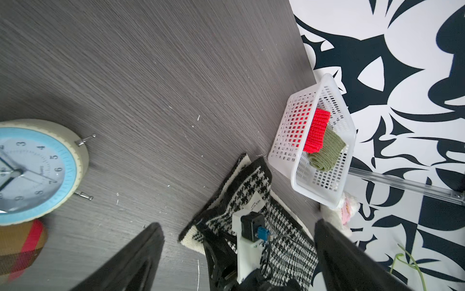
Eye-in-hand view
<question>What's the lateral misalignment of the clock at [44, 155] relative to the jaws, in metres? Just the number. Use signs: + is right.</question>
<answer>-0.175</answer>
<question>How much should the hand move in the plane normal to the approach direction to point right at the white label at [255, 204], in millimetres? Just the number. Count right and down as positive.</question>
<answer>49, 208</answer>
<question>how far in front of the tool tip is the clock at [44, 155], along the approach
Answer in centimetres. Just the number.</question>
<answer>6.6</answer>
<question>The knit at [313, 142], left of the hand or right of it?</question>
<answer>right</answer>
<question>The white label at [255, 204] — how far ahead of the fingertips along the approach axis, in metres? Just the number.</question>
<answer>0.215</answer>
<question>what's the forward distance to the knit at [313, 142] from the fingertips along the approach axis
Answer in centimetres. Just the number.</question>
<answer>32.0</answer>
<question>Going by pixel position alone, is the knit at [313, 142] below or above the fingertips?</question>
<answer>above</answer>
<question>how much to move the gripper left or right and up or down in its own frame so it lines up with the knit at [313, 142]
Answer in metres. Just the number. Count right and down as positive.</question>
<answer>0.210, 0.111</answer>
